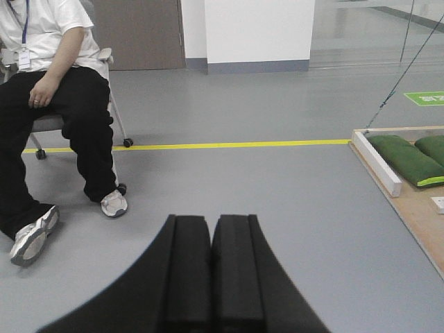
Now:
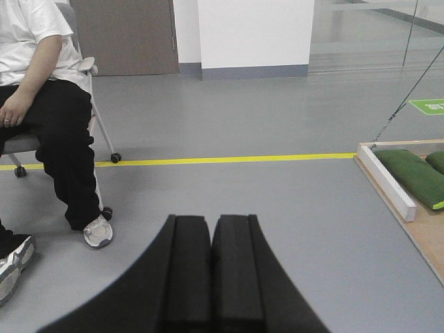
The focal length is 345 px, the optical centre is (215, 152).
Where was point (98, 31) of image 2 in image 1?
[110, 28]
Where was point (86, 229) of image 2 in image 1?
[103, 201]
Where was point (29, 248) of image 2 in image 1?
[54, 215]
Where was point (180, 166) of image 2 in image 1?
[187, 150]
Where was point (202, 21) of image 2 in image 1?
[208, 18]
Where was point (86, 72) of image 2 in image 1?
[104, 61]
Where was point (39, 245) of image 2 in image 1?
[62, 216]
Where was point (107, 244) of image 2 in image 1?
[123, 214]
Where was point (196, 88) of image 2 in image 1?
[202, 82]
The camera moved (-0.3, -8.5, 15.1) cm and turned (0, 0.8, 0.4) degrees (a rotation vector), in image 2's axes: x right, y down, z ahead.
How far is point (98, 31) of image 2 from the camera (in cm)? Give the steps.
Same point in image 1: (110, 28)
Lens distortion: small
With the camera's turn undone = (110, 28) rotated by (0, -0.8, -0.4) degrees = (104, 28)
Shift in x = 104 − 98 = 6 px, too small to triangulate
Depth by eye ≈ 316.8 cm
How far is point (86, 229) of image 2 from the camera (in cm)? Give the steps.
Same point in image 1: (103, 201)
Lens distortion: small
With the camera's turn undone = (103, 201) rotated by (0, -0.8, -0.4) degrees = (98, 202)
Shift in y = 202 − 229 = -27 px
Pixels from centre = 202 − 152 = 50 px
Depth = (focal length × move down − pixels from centre × move ahead) ÷ shift = (345 × (-8.5) − 50 × 15.1) ÷ (-27) = (-2932.5 − 755) ÷ (-27) = -3687.5 ÷ (-27) = 136.6 cm
